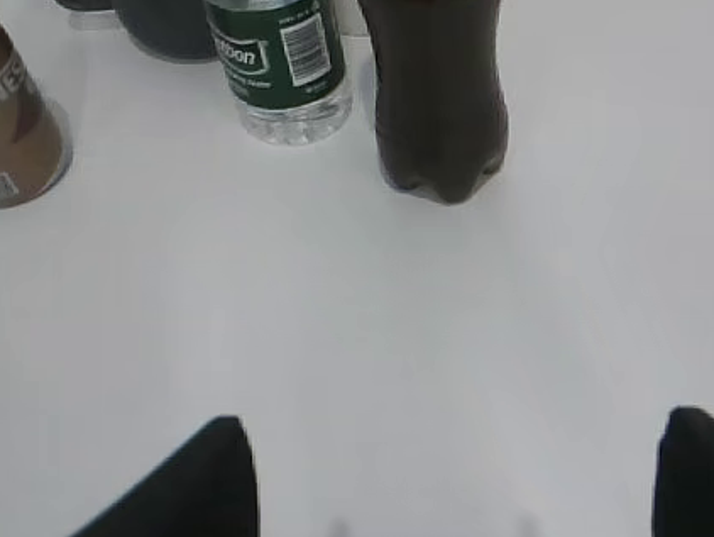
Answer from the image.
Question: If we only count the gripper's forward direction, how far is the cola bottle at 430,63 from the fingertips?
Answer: 226 mm.

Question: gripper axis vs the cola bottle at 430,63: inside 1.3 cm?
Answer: No.

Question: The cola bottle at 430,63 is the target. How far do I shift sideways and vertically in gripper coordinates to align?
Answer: Left: 7 mm and up: 25 mm.

